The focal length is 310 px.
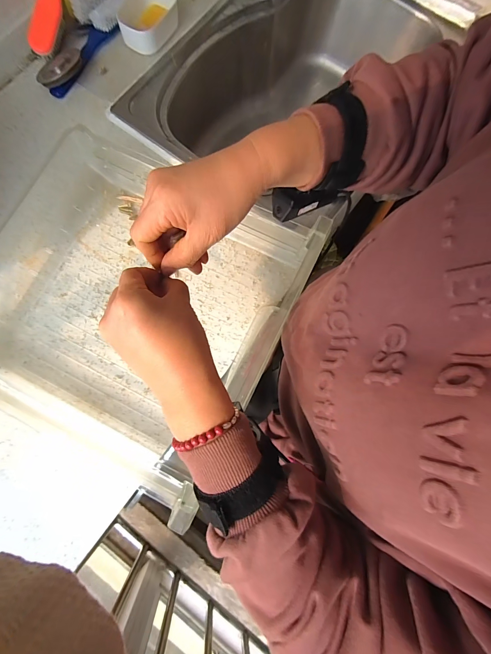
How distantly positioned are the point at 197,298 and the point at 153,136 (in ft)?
0.929

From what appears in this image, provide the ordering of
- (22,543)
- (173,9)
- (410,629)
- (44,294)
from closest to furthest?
(410,629) < (22,543) < (44,294) < (173,9)

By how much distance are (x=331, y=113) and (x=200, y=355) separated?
21.6 centimetres

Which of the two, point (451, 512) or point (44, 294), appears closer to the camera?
point (451, 512)

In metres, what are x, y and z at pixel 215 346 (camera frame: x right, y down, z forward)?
(-0.047, 0.029, 0.438)

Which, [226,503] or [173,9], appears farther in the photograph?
[173,9]

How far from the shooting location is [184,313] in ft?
0.777

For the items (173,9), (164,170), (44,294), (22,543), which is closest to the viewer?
(164,170)

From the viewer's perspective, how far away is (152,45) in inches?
20.25

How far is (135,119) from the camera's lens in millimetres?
491

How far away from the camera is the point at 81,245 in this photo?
17.56 inches

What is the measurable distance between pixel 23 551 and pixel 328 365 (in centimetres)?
42.9

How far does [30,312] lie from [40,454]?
0.201 meters

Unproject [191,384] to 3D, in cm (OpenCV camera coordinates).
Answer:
(-4.0, 4.1, 21.1)

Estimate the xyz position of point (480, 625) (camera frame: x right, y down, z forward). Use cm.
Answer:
(10.5, 13.7, 14.9)

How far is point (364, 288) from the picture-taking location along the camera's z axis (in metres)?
0.239

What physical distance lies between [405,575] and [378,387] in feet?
0.377

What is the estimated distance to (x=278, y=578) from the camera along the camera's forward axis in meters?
0.194

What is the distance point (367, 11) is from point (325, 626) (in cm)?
92.0

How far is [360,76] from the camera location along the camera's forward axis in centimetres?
26.6

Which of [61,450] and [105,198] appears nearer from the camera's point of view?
[61,450]

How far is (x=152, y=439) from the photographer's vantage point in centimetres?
39.9

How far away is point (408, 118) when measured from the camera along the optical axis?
0.859 ft
